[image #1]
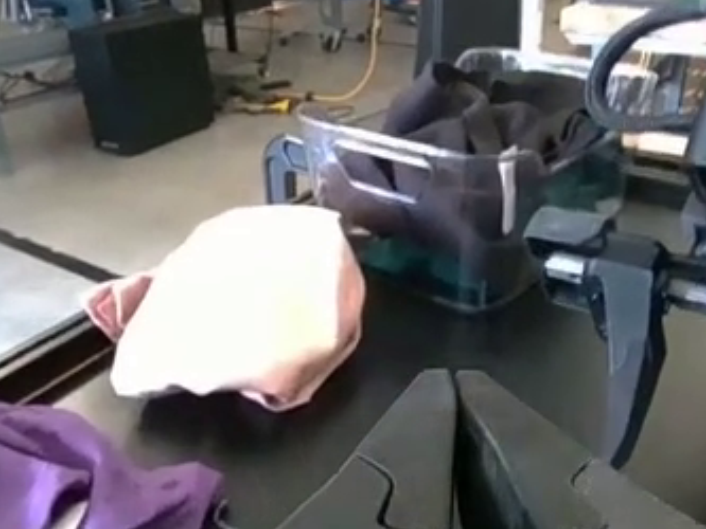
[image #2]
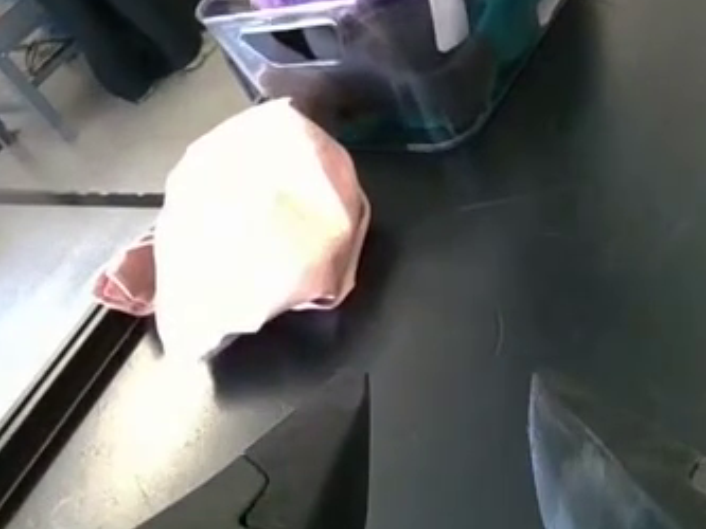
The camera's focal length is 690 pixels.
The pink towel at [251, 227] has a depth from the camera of 34.4 cm.
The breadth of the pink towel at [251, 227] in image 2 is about 14.2 cm.
